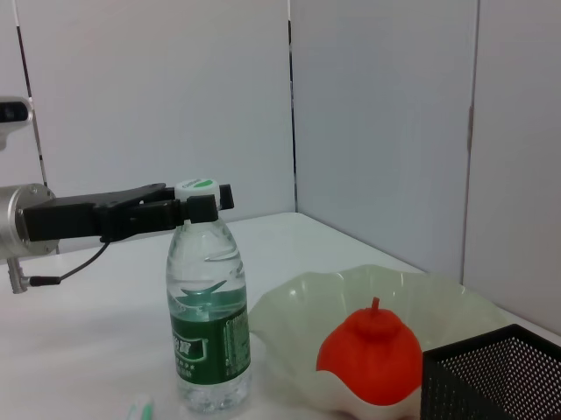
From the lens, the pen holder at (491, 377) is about 13 in away.
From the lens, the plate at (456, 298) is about 20 in away.
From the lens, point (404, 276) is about 21 in away.
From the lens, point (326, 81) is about 32 in away.
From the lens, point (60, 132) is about 30 in away.
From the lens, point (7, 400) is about 18 in away.
